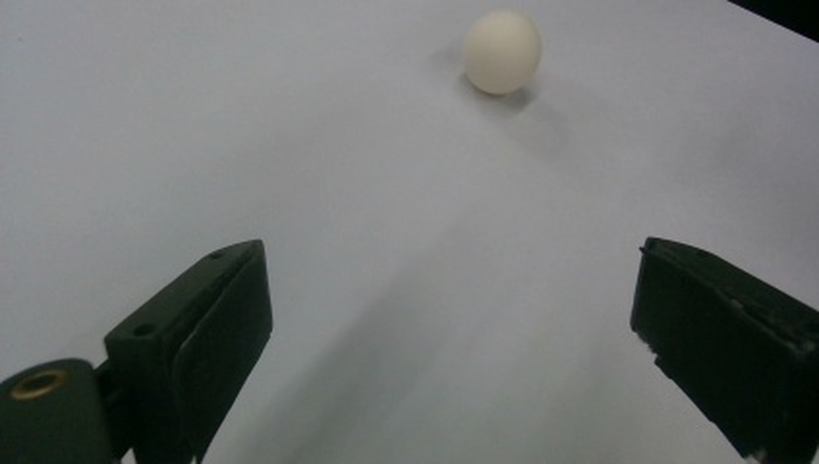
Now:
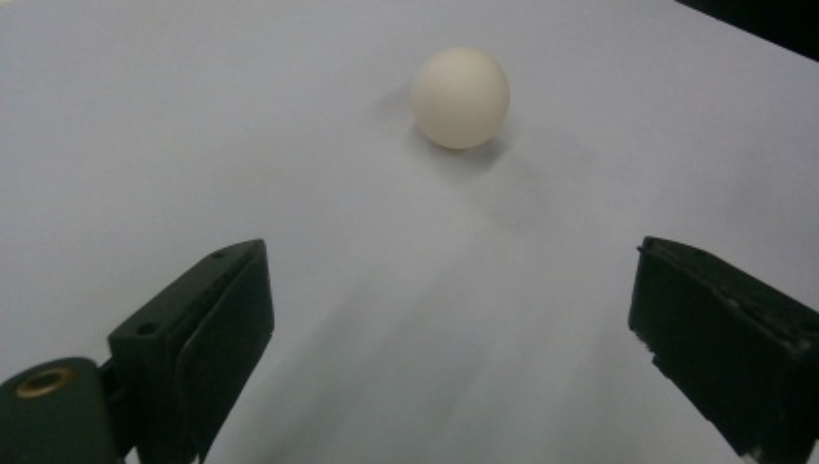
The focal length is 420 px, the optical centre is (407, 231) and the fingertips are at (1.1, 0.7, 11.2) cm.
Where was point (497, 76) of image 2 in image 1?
[533, 34]
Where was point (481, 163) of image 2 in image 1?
[515, 107]
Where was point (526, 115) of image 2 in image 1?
[552, 71]
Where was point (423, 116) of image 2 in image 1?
[471, 66]
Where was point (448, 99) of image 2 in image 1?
[494, 50]
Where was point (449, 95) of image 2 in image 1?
[495, 47]
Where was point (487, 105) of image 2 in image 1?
[523, 58]
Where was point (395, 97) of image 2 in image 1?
[447, 49]
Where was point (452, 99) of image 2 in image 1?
[498, 50]
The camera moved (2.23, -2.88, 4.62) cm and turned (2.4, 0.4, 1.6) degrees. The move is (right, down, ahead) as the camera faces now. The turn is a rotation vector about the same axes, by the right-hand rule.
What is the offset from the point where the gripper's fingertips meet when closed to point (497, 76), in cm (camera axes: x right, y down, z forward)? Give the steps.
In image 1: (533, 34)
Lens distortion: small, but the shift is too small to rely on once the turn is undone
Depth ≈ 15.8 cm
Right of the camera = (x - centre x) × depth / focal length = (497 - 407) × 15.8 / 420 = 3.4 cm
Down from the camera = (y - centre y) × depth / focal length = (76 - 231) × 15.8 / 420 = -5.8 cm
From the fingertips = (right, down, depth) - fingertips = (3.4, -5.8, 15.8) - (1.1, 0.7, 11.2) = (2.3, -6.5, 4.6) cm
Between the fingers? no
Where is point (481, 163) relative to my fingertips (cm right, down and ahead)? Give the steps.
In image 1: (515, 107)
Lens distortion: small
Corrected for the turn = (515, 107) rotated by (-2.4, -0.4, -1.6) degrees = (507, 123)
Shift in y = 123 - 163 = -40 px
Pixels from centre = 123 - 231 = -108 px
Depth = (focal length × move down - pixels from centre × move ahead) / shift = (420 × (-2.88) - (-108) × 4.62) / (-40) = (-1209.6 - (-498.96)) / (-40) = -710.64 / (-40) = 17.8 cm
Right of the camera = (x - centre x) × depth / focal length = (481 - 407) × 17.8 / 420 = 3.1 cm
Down from the camera = (y - centre y) × depth / focal length = (163 - 231) × 17.8 / 420 = -2.9 cm
From the fingertips = (right, down, depth) - fingertips = (3.1, -2.9, 17.8) - (1.1, 0.7, 11.2) = (2.0, -3.6, 6.6) cm
Between the fingers? no
